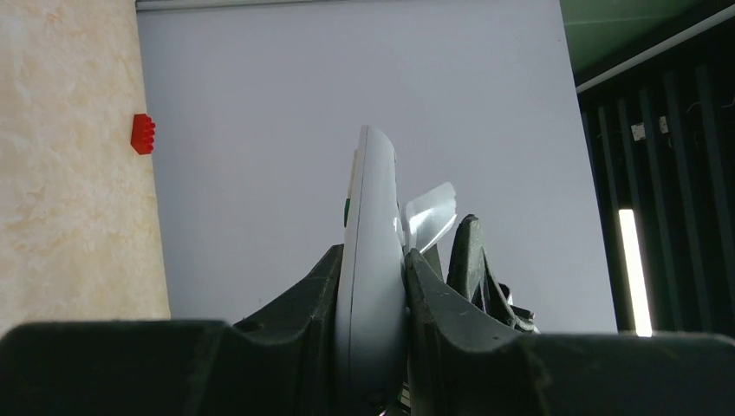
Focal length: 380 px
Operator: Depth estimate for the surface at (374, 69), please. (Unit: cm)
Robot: ~81.6 centimetres
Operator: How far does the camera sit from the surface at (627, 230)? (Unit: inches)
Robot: ~83.9 inches
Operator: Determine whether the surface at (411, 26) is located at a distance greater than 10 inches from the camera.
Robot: yes
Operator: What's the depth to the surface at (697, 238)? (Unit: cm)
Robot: ~171.9 centimetres
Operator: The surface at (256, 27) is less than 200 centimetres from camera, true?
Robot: yes
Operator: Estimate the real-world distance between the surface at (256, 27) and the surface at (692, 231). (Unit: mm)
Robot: ~2049 millimetres
